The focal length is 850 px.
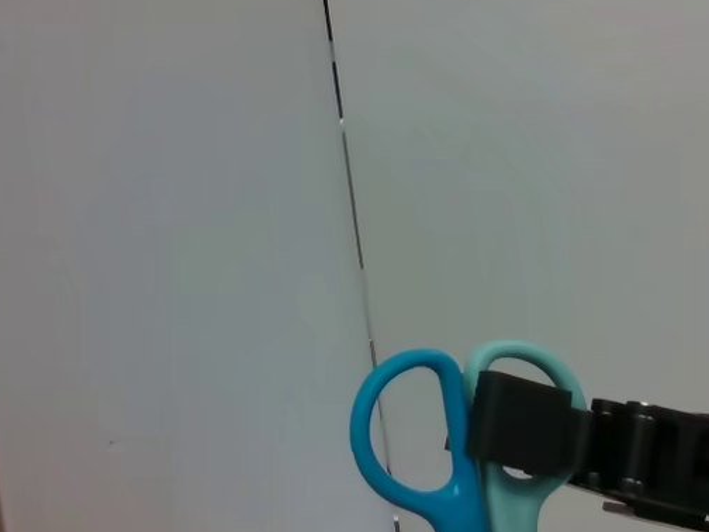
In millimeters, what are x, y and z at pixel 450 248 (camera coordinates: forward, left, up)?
(713, -79, 15)

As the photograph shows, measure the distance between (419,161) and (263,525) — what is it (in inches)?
12.51

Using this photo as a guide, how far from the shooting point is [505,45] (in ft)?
2.220

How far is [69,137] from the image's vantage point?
0.453m

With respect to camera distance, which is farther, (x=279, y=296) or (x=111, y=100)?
(x=279, y=296)

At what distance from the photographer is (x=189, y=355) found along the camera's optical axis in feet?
1.722

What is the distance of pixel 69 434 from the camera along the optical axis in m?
0.433

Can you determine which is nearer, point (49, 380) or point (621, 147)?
point (49, 380)

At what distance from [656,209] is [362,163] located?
9.30 inches

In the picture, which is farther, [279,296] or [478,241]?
[478,241]

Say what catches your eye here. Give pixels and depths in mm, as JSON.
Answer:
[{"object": "scissors", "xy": [414, 455], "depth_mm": 748}]

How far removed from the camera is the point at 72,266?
44.5 centimetres

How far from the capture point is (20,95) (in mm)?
426

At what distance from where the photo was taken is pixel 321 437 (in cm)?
65.7

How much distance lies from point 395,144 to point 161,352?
0.306 meters

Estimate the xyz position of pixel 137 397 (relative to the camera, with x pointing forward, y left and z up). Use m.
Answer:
(0.480, 0.123, -0.075)

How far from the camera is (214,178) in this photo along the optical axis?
0.565m

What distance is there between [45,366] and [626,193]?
43.8 centimetres
